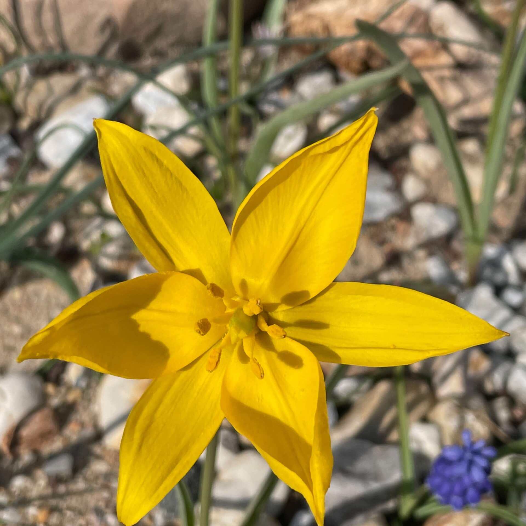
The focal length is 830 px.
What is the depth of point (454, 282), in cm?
26.3
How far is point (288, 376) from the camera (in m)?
0.173
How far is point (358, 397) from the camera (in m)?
0.237
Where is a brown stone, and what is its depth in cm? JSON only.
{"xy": [36, 431], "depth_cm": 23.1}
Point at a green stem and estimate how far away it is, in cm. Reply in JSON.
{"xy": [404, 446], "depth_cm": 20.6}
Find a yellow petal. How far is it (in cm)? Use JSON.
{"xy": [381, 325], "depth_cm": 16.7}
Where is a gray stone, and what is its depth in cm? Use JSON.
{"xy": [381, 412], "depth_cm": 23.1}
